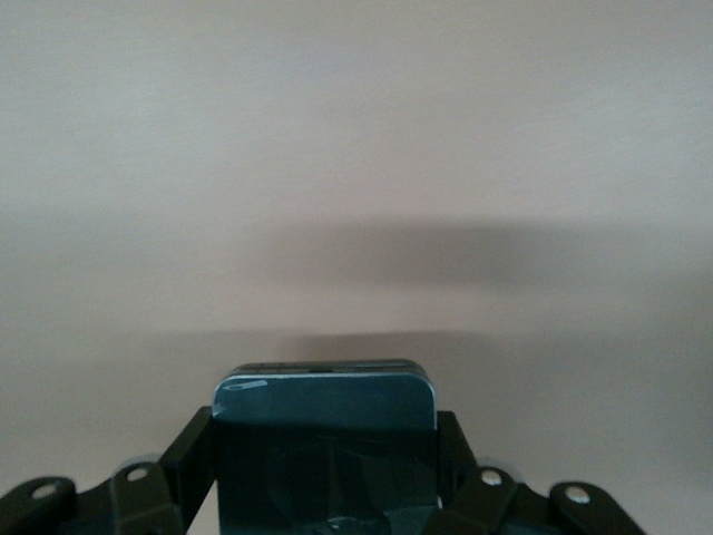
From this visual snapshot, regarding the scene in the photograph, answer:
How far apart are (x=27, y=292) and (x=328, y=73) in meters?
0.176

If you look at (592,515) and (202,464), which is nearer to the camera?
(592,515)

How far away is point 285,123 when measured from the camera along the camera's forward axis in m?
0.193

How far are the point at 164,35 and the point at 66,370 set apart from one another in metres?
0.167

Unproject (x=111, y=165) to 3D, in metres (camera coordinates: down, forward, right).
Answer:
(-0.047, 0.195, -0.113)

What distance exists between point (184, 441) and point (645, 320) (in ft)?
0.713

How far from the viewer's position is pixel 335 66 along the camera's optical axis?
0.620 ft

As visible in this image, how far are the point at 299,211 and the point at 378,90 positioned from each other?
0.212 ft

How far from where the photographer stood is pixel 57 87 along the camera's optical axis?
0.615 feet

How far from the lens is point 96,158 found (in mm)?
194

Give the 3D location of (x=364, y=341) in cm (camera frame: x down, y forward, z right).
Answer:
(3.6, 21.5, 0.3)

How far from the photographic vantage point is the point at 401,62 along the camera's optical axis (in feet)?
0.621

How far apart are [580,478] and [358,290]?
0.533 ft

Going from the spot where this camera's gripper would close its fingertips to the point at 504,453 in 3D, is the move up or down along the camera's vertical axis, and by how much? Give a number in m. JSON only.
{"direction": "down", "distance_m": 0.039}

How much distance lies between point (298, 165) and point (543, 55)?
120 mm

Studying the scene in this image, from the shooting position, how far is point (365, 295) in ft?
0.689

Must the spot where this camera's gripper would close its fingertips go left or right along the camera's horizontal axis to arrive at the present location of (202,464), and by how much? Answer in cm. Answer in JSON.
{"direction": "left", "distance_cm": 3.8}

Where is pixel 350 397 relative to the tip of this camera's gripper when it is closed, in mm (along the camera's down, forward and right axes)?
(-19, -27, 8)

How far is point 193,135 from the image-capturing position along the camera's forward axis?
0.193 meters

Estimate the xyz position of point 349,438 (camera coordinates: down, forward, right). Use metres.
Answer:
(0.054, 0.138, -0.003)

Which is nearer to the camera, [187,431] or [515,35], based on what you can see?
[187,431]

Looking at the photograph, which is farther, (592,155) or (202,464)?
(592,155)

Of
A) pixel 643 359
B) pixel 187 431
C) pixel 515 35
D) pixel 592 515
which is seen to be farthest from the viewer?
pixel 643 359

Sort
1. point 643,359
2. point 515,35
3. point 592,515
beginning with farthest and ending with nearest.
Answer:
1. point 643,359
2. point 515,35
3. point 592,515

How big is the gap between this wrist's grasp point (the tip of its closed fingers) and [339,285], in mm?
69

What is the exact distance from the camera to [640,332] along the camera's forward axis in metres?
0.217

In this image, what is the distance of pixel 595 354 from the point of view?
0.219 m
